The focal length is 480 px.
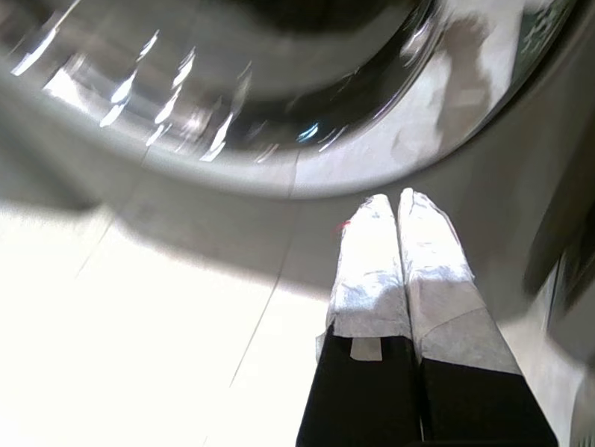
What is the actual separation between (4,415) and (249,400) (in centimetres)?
37.7

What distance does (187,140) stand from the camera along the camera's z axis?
20.58 inches

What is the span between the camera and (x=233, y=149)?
50.5 centimetres

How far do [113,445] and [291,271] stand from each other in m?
0.354

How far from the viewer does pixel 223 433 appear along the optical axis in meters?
0.697

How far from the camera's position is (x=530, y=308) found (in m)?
0.655

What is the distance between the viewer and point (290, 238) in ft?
2.041

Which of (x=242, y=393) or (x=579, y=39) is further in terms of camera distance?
(x=242, y=393)

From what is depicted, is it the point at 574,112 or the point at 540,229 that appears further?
the point at 540,229

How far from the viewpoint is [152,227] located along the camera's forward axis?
75.6 cm

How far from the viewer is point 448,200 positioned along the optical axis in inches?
17.82

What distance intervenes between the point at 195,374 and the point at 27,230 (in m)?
0.454

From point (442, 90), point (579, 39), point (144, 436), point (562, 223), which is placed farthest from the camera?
point (144, 436)

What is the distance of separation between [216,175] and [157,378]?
0.382m

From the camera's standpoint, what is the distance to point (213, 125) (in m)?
0.511

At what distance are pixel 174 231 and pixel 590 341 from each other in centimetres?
59.0

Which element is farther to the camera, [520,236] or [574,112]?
[520,236]

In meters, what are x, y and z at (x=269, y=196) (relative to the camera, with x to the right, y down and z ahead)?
(-0.030, -0.029, 0.545)

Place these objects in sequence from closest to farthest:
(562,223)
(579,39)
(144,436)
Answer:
1. (579,39)
2. (562,223)
3. (144,436)

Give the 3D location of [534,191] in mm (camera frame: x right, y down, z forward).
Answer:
(216, -29, 415)

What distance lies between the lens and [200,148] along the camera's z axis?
519 millimetres

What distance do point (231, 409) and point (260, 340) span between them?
106 millimetres

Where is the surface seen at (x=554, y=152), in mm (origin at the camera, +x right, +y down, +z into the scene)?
(208, -58, 367)
